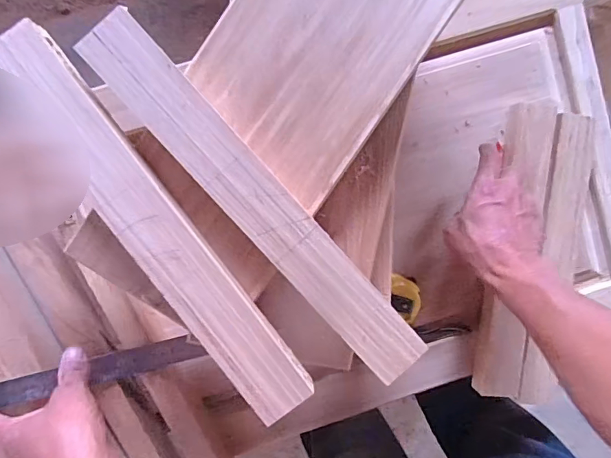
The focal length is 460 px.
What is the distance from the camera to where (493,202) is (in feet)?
1.47

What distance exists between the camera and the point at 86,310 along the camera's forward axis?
1.672 feet

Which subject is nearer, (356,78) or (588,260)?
(356,78)

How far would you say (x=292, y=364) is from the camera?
1.205 feet

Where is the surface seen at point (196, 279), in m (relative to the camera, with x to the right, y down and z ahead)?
(-0.085, 0.040, 0.360)

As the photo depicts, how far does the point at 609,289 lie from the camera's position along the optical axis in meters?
0.56

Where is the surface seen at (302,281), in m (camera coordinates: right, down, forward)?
(-0.003, 0.042, 0.363)

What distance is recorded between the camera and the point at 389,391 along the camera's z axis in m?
0.59

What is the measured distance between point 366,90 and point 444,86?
0.22 meters

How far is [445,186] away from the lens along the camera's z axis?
55.3 centimetres

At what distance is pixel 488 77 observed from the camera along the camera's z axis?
1.808 feet

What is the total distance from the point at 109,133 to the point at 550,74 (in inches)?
20.14

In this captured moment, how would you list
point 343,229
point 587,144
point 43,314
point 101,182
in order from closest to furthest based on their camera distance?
point 101,182 < point 343,229 < point 43,314 < point 587,144

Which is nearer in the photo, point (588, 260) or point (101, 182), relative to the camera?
point (101, 182)

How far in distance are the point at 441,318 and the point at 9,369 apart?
490mm

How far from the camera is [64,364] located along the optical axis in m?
0.45

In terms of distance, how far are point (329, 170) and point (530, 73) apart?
0.34 metres

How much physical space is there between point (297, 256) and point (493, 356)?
33.4cm

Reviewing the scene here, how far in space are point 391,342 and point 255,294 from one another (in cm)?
11.9

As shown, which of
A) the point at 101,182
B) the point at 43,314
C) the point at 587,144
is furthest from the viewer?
the point at 587,144

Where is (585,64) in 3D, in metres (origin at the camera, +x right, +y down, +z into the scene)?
(0.341, -0.201, 0.552)

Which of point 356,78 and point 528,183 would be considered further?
point 528,183

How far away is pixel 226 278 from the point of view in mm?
366
